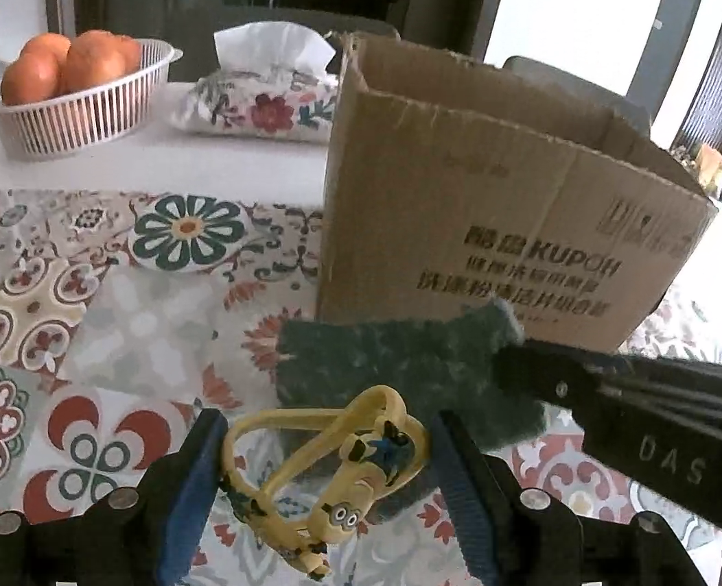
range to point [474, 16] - 113.1 centimeters
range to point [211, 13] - 49.1 centimeters
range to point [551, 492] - 21.1 centimeters
